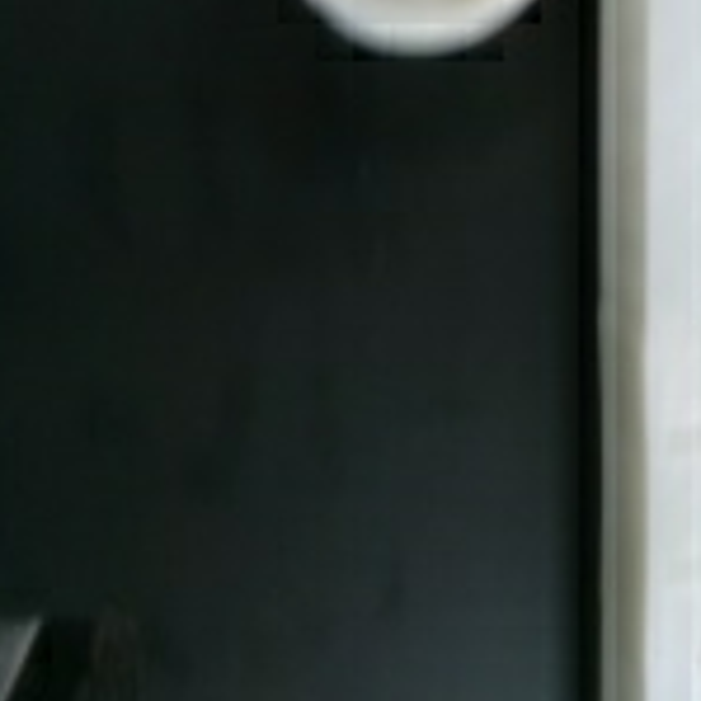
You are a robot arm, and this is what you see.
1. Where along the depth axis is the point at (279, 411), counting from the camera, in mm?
208 millimetres
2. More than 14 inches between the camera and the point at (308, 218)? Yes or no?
no
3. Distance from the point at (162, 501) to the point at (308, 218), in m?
0.059 metres
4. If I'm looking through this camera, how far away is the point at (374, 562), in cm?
21.5 centimetres
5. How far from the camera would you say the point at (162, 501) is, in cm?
20.9 centimetres
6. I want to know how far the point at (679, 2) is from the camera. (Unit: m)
0.172 metres
